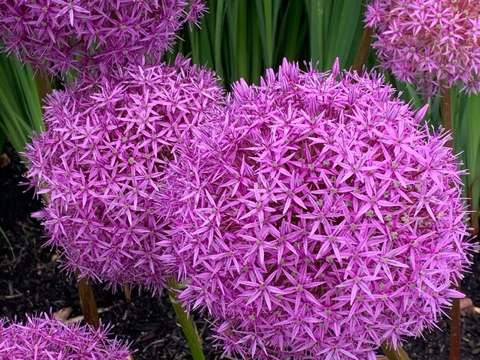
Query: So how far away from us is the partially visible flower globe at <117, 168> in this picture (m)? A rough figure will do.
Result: Maybe 0.65 m.
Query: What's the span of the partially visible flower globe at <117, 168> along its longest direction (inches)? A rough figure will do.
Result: It measures roughly 5 in.
